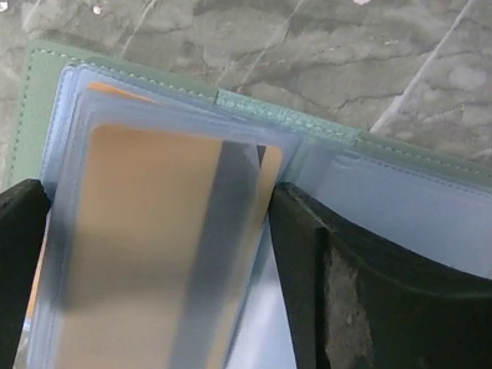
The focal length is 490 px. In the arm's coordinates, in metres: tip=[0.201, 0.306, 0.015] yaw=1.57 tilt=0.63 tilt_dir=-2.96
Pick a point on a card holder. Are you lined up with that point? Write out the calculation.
Card holder: pixel (416, 200)
Going straight down, the gripper lands at: (166, 189)
Error right in the image: about 0.076 m
Error up in the image: about -0.002 m
Image right, in the arm's axes = (cos(yaw), sin(yaw)) = (cos(1.57), sin(1.57)) = (0.001, 1.000)
Image up, in the arm's axes = (-sin(yaw), cos(yaw)) = (-1.000, 0.001)
Move = error right * image right + error up * image up = 0.076 * (0.001, 1.000) + (-0.002) * (-1.000, 0.001) = (0.002, 0.076) m
Target = tip + move = (0.201, 0.306) + (0.002, 0.076) = (0.203, 0.382) m
Distance to move = sqrt(0.002^2 + 0.076^2) = 0.076 m
Lined up (within 0.02 m)? 0.076 >= 0.02, so no
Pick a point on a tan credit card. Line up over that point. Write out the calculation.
Tan credit card: pixel (143, 251)
Going straight down, the gripper lands at: (166, 189)
Error right in the image: about -0.004 m
Error up in the image: about -0.014 m
Image right, in the arm's axes = (cos(yaw), sin(yaw)) = (cos(1.57), sin(1.57)) = (0.001, 1.000)
Image up, in the arm's axes = (-sin(yaw), cos(yaw)) = (-1.000, 0.001)
Move = error right * image right + error up * image up = -0.004 * (0.001, 1.000) + (-0.014) * (-1.000, 0.001) = (0.014, -0.004) m
Target = tip + move = (0.201, 0.306) + (0.014, -0.004) = (0.215, 0.302) m
Distance to move = sqrt(0.014^2 + (-0.004)^2) = 0.015 m
Lined up already (within 0.02 m)? 0.015 < 0.02, so yes
